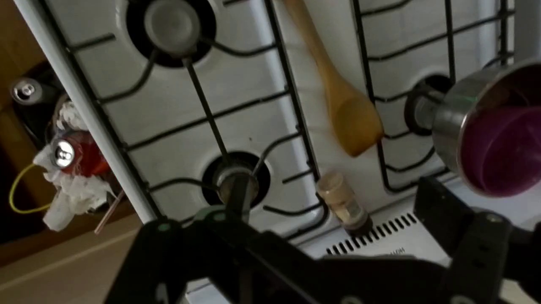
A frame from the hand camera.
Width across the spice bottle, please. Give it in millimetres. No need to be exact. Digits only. 38
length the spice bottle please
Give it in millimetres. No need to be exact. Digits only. 107
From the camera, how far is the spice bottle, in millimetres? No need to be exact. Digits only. 423
